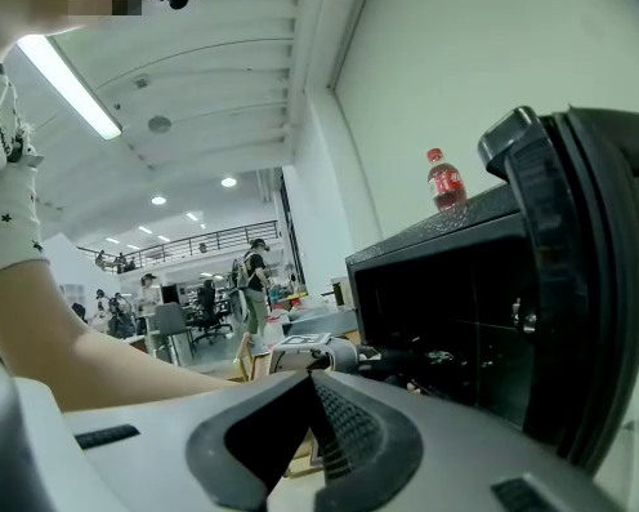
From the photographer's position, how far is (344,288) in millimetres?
1421

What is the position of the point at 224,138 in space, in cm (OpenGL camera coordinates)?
(-114.7, 148.2, -210.2)

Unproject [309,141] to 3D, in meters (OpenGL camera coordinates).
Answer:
(-0.082, 1.094, -1.737)

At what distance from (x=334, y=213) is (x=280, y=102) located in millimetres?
1502

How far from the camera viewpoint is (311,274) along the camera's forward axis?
9.435ft

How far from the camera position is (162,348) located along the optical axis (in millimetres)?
2528

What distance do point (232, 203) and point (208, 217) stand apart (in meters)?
0.630

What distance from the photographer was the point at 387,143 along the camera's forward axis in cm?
103.1

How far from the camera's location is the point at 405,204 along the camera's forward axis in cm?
99.8

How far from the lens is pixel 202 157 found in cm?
222.5

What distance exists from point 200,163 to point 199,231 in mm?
2102

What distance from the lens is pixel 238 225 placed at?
4200 millimetres

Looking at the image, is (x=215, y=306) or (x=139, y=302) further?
(x=215, y=306)

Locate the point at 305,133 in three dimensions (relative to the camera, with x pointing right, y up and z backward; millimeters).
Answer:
(-125, 1252, -1839)

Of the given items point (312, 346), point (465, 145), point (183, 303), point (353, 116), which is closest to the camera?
point (312, 346)

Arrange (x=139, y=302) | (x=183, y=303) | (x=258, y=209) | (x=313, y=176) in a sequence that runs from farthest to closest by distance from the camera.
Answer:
(x=258, y=209) > (x=183, y=303) > (x=139, y=302) > (x=313, y=176)

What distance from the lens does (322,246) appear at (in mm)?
1961

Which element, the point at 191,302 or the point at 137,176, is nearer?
the point at 137,176

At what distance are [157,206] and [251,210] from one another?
210.9 cm

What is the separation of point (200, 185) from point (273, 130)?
2.464 meters

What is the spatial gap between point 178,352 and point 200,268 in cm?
193.4

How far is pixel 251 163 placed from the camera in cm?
238.8

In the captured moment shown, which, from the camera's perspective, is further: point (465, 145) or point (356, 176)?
point (356, 176)
